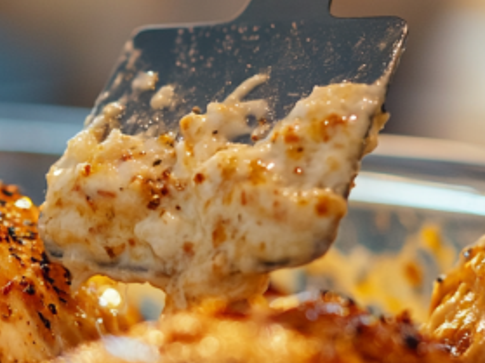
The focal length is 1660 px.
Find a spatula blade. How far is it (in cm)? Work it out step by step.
Position in the image: (239, 61)
Endpoints: (99, 96), (405, 37)
Apparent span = √((405 − 99)² + (96 − 37)²) = 312 px
Actual span ≈ 6.8 cm
Distance = focal length × actual span / apparent span = 1660 × 6.8 / 312 = 36.2 cm
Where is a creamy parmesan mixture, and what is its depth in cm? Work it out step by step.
Position in the image: (211, 193)
Endpoints: (44, 238), (374, 145)
Apparent span = √((374 − 44)² + (238 − 145)²) = 343 px
Actual span ≈ 7.0 cm
Distance = focal length × actual span / apparent span = 1660 × 7.0 / 343 = 33.9 cm
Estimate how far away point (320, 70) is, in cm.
34.9
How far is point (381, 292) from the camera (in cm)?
44.2
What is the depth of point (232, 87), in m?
0.358
